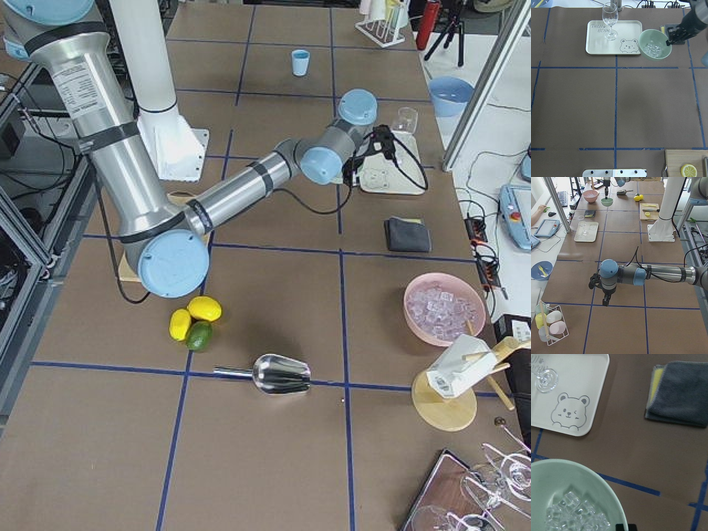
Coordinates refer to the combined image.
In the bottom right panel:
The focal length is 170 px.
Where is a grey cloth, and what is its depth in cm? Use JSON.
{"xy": [684, 392], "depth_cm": 33.5}
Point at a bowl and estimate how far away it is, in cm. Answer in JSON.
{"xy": [537, 483], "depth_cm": 18.9}
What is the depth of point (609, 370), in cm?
41.1
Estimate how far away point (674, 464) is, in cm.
33.5
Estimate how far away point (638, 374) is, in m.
0.39
